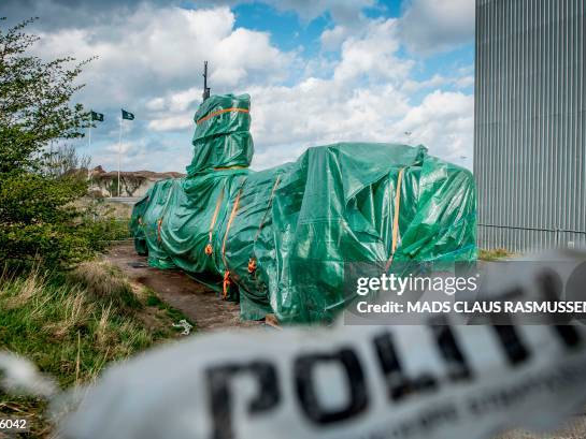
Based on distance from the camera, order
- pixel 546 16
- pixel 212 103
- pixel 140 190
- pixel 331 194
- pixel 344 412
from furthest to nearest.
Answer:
pixel 140 190 → pixel 546 16 → pixel 212 103 → pixel 331 194 → pixel 344 412

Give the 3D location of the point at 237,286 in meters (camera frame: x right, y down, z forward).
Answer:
(-0.88, 1.04, 7.53)

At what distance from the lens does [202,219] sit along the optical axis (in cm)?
924

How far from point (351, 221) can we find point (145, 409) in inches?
159

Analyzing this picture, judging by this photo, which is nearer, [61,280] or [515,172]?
[61,280]

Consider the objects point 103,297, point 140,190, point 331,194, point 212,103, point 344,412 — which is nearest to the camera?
point 344,412

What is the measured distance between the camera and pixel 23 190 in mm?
5050

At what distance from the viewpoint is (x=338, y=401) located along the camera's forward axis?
0.89 metres

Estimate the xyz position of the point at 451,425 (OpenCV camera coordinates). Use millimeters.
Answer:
(319, 417, 981)

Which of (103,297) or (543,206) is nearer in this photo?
(103,297)

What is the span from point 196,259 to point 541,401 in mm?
8445

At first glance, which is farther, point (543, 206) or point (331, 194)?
point (543, 206)

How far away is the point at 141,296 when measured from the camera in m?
7.64

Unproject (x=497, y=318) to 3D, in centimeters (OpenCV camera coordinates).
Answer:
(48, 23, 113)

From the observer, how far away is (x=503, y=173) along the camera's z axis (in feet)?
44.0

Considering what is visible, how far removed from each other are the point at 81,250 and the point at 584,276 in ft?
17.5

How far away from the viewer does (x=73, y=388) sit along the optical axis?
3.21 m

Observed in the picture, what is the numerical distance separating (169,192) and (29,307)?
7.88 metres

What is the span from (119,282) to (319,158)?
151 inches

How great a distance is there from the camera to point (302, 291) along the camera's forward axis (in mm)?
5073

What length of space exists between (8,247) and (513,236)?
38.6 ft

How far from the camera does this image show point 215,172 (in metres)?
9.84

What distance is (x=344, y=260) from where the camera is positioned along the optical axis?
15.2ft
